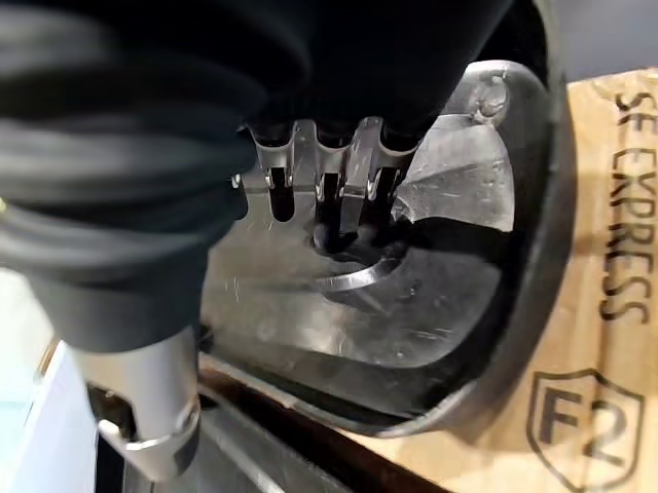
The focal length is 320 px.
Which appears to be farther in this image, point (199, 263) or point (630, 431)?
point (630, 431)

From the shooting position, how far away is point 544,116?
0.110 m

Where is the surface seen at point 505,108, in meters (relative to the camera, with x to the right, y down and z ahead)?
(0.073, -0.058, 0.124)

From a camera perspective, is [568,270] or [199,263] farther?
[568,270]

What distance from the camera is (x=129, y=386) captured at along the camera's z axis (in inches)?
2.71

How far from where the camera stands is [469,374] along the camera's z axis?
98 millimetres

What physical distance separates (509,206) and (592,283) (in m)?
0.037

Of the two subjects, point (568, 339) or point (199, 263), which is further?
point (568, 339)

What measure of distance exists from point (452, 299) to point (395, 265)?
0.090 feet

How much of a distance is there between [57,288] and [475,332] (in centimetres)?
11.8

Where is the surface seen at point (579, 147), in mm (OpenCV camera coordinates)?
(103, -45, 126)

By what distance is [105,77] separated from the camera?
0.041 metres

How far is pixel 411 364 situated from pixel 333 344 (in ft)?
0.118

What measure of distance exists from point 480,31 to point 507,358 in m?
0.086

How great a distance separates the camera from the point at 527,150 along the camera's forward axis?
0.116m

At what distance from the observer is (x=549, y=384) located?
4.24 inches

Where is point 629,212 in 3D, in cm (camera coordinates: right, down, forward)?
(10.7, -1.7, 10.9)

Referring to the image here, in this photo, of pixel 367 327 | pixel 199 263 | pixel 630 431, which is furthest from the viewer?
pixel 367 327

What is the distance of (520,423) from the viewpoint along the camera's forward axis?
0.345 ft

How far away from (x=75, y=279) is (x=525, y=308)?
111 mm

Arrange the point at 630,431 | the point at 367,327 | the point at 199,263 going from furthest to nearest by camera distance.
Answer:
the point at 367,327, the point at 630,431, the point at 199,263

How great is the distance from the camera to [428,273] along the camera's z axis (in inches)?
5.12

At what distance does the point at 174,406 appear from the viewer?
0.246ft
